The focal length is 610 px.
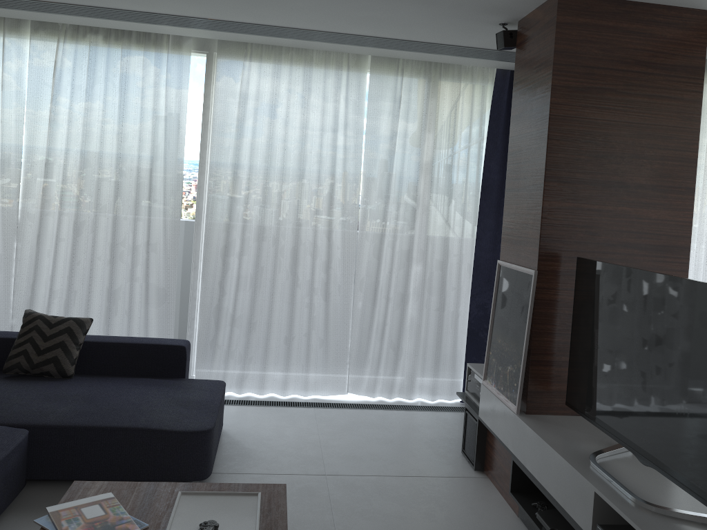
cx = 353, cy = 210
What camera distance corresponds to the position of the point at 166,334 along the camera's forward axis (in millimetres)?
4432

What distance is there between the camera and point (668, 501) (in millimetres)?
2141

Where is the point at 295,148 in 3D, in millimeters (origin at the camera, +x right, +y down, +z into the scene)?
(-425, -461, 4495)

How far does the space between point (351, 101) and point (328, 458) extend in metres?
2.46

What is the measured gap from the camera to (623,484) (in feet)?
7.37

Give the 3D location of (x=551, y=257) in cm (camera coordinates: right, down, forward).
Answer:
(96, 23, 296)

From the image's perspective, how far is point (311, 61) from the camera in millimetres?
4434

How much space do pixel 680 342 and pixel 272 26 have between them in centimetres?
291

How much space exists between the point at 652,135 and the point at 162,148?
10.5ft

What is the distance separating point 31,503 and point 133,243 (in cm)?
195

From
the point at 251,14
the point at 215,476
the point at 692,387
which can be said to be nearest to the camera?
the point at 692,387

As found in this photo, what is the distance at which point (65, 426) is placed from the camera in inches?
115

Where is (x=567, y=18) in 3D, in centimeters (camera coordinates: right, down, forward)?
(103, -93, 294)

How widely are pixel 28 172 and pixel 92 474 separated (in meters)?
2.28

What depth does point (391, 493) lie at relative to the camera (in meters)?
3.12

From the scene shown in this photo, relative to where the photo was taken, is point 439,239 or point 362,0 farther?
point 439,239

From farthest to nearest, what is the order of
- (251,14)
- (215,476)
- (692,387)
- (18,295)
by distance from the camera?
(18,295) → (251,14) → (215,476) → (692,387)

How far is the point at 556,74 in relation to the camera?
116 inches

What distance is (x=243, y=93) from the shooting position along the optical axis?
437 centimetres

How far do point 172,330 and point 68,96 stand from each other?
1.83 m

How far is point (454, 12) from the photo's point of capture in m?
3.36

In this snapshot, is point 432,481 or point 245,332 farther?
point 245,332

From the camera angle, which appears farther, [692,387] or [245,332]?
[245,332]
